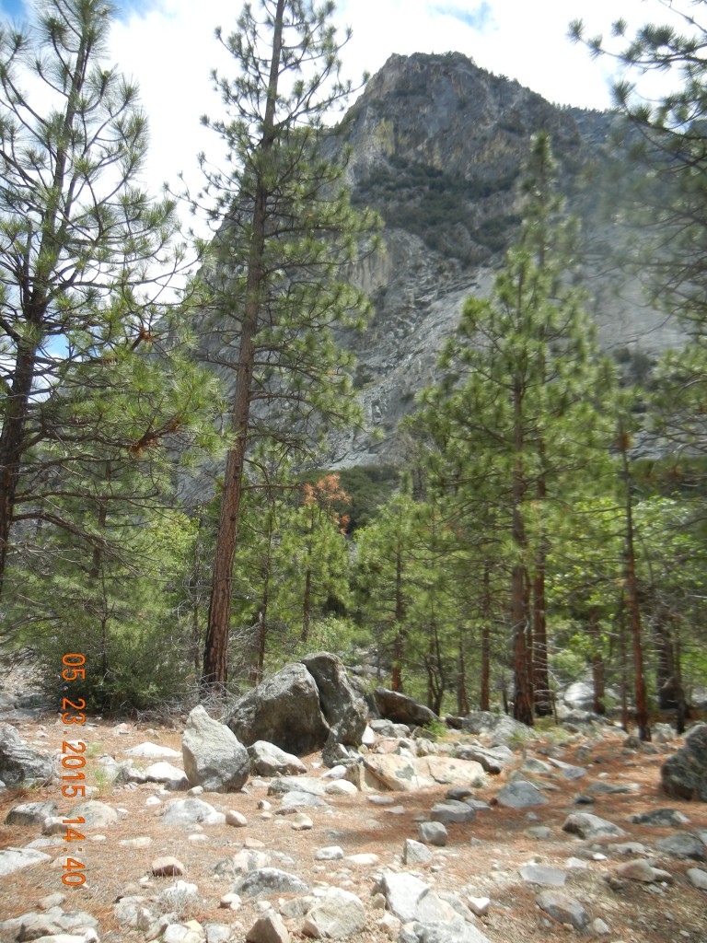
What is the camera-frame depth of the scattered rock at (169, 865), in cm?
499.9
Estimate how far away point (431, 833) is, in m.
5.88
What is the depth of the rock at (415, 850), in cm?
548.2
